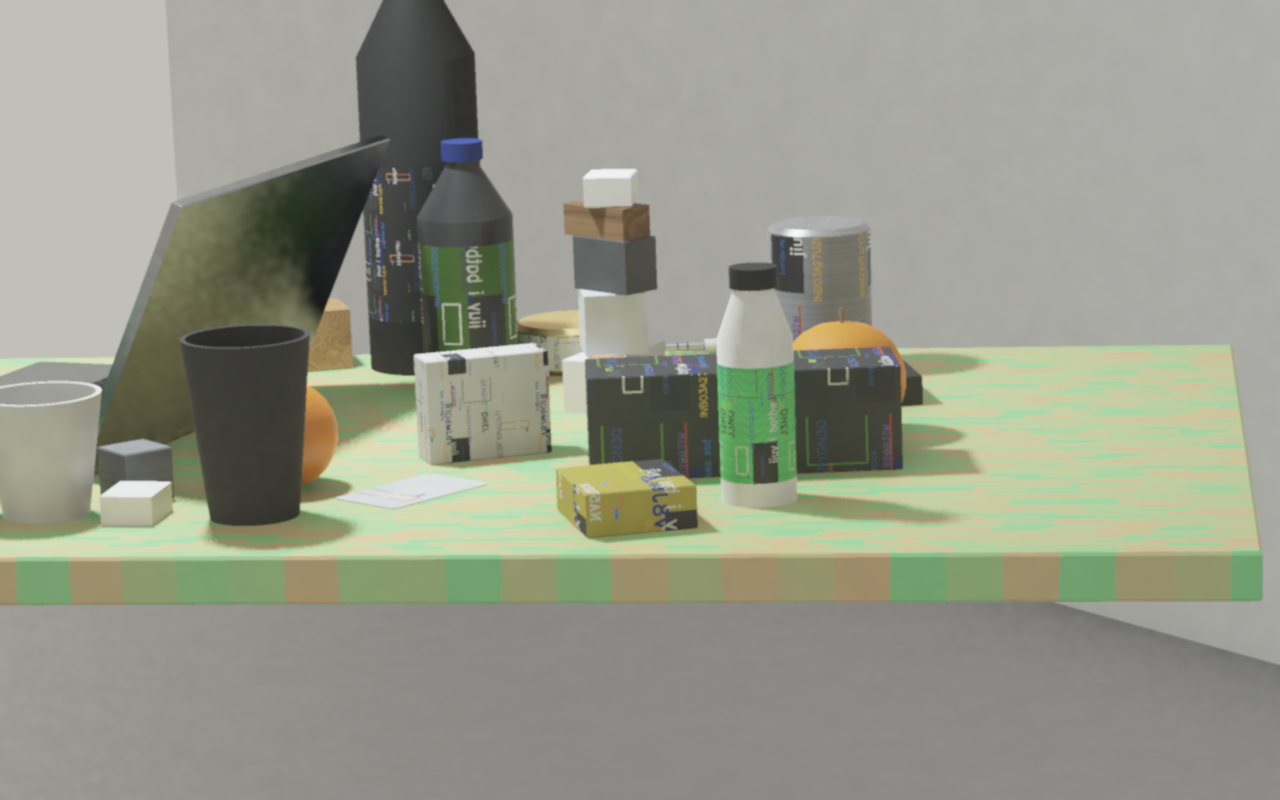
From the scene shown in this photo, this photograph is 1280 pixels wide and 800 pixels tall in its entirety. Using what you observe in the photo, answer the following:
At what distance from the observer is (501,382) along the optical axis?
2579 mm

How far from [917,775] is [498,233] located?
2180 millimetres

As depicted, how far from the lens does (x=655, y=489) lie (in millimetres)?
2359

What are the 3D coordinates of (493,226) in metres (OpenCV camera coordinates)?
(-0.105, -0.124, 2.792)

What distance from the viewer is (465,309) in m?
2.80

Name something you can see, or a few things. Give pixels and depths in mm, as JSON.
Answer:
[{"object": "block", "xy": [612, 323], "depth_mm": 2725}]

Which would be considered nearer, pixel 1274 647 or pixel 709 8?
pixel 1274 647

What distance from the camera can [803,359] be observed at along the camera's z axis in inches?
99.55

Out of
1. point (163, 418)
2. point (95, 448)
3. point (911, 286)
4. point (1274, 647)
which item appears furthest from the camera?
point (911, 286)

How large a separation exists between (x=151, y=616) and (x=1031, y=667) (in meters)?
1.33

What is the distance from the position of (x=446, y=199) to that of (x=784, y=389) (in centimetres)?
46.5

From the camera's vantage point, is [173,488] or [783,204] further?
[783,204]

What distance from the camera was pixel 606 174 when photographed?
2.72 m

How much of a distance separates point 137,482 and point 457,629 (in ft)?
10.40

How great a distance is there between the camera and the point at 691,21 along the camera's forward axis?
6188 mm

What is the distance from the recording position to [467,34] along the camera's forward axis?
6.73m

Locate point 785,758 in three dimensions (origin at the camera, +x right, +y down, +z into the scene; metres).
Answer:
(0.184, 0.454, 4.939)

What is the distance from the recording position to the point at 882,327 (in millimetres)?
5898
